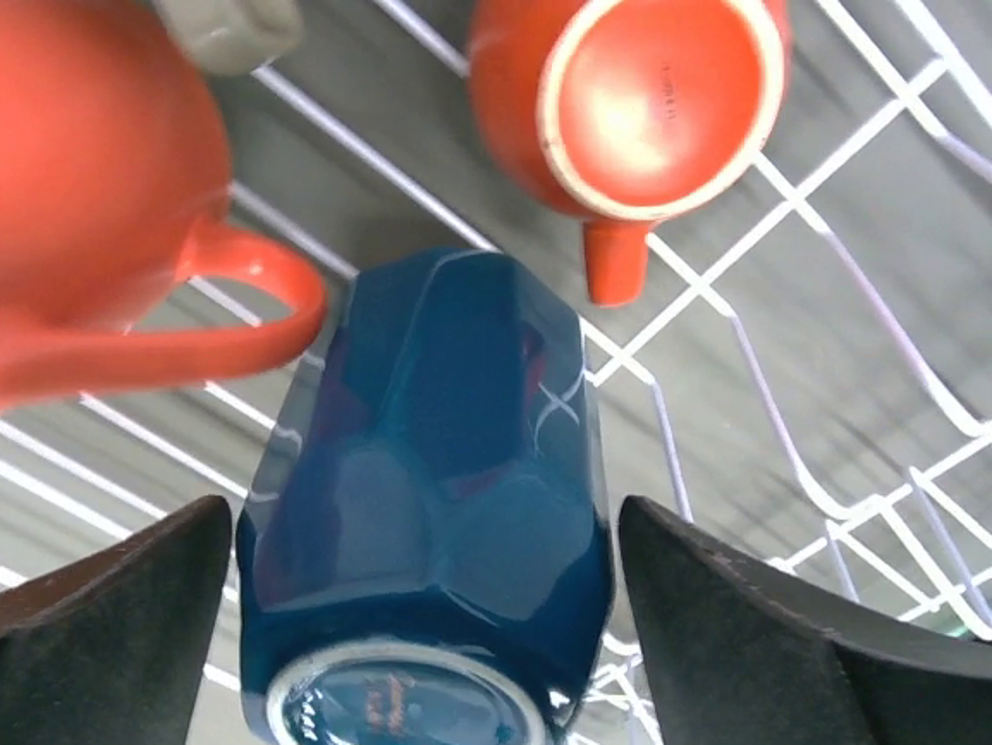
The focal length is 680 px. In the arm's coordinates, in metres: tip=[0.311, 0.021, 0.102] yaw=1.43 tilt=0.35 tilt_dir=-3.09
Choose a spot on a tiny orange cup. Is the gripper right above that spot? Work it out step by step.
Tiny orange cup: at (650, 86)
Where the gripper would land: (424, 510)
Error right in the picture ≈ 0.036 m
Error up in the picture ≈ 0.085 m
Picture right, in the arm's axes = (cos(yaw), sin(yaw)) = (cos(1.43), sin(1.43)) = (0.140, 0.990)
Picture up, in the arm's axes = (-sin(yaw), cos(yaw)) = (-0.990, 0.140)
Move = error right · picture right + error up · picture up = 0.036 · (0.140, 0.990) + 0.085 · (-0.990, 0.140) = (-0.079, 0.048) m
Goal = tip + move = (0.311, 0.021) + (-0.079, 0.048) = (0.232, 0.069) m
Distance to move = √((-0.079)² + 0.048²) = 0.092 m
Lined up (within 0.02 m)? 0.092 ≥ 0.02, so no
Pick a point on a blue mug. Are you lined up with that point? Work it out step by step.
Blue mug: at (425, 465)
Where the gripper would land: (424, 510)
Error right in the picture ≈ 0.002 m
Error up in the picture ≈ 0.027 m
Picture right, in the arm's axes = (cos(yaw), sin(yaw)) = (cos(1.43), sin(1.43)) = (0.140, 0.990)
Picture up, in the arm's axes = (-sin(yaw), cos(yaw)) = (-0.990, 0.140)
Move = error right · picture right + error up · picture up = 0.002 · (0.140, 0.990) + 0.027 · (-0.990, 0.140) = (-0.026, 0.006) m
Goal = tip + move = (0.311, 0.021) + (-0.026, 0.006) = (0.285, 0.027) m
Distance to move = √((-0.026)² + 0.006²) = 0.027 m
Lined up (within 0.02 m)? 0.027 ≥ 0.02, so no
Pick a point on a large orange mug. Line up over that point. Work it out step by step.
Large orange mug: at (28, 207)
Where the gripper would land: (424, 510)
Error right in the picture ≈ -0.061 m
Error up in the picture ≈ 0.068 m
Picture right, in the arm's axes = (cos(yaw), sin(yaw)) = (cos(1.43), sin(1.43)) = (0.140, 0.990)
Picture up, in the arm's axes = (-sin(yaw), cos(yaw)) = (-0.990, 0.140)
Move = error right · picture right + error up · picture up = -0.061 · (0.140, 0.990) + 0.068 · (-0.990, 0.140) = (-0.076, -0.051) m
Goal = tip + move = (0.311, 0.021) + (-0.076, -0.051) = (0.235, -0.030) m
Distance to move = √((-0.076)² + (-0.051)²) = 0.092 m
Lined up to begin with (within 0.02 m)? 0.092 ≥ 0.02, so no
